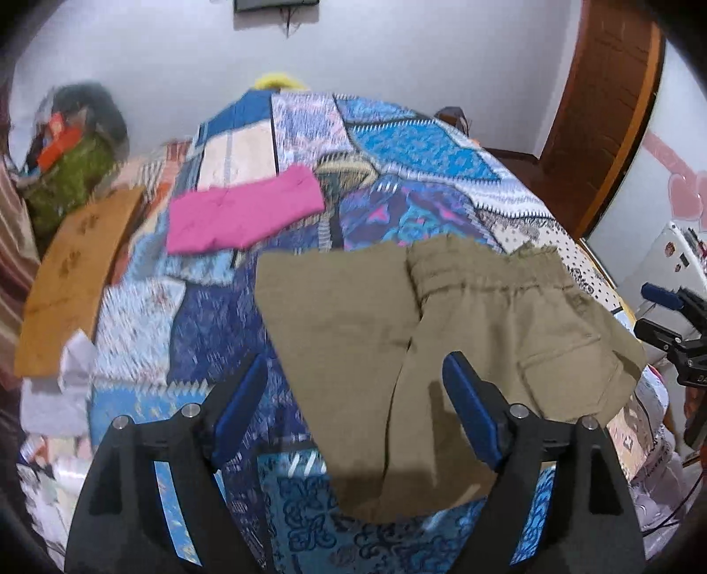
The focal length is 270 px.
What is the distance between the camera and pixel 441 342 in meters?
0.160

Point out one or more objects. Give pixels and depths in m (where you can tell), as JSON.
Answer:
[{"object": "wooden board", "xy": [75, 270]}, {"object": "folded magenta cloth", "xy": [243, 212], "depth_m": 0.390}]

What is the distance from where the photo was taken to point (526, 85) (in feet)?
4.218

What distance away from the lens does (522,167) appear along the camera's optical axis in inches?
69.45

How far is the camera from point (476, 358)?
0.498 ft

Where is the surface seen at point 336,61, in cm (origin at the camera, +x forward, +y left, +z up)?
(105.4, 9.7, 115.7)

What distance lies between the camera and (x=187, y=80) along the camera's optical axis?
2.860ft

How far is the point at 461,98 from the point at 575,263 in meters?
1.609

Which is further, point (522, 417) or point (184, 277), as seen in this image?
point (184, 277)

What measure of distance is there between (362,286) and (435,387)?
0.301ft

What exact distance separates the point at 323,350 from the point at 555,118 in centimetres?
251.4

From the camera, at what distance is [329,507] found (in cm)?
11.5

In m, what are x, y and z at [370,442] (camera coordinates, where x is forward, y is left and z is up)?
(0.122, -0.008, -0.081)

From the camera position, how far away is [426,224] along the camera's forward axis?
0.968 feet

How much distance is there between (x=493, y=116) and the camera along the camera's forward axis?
1504mm

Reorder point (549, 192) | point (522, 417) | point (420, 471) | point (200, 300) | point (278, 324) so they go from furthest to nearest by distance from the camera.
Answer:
point (549, 192)
point (200, 300)
point (278, 324)
point (420, 471)
point (522, 417)

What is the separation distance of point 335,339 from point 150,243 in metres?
0.354

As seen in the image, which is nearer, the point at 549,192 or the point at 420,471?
the point at 420,471
